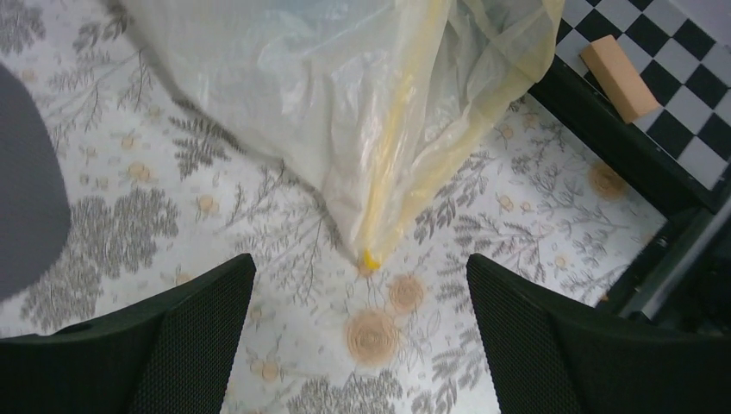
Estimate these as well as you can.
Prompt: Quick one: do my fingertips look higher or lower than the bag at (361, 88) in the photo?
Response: lower

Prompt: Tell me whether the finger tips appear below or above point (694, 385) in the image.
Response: above

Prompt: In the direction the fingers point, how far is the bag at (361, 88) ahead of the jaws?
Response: 129 millimetres

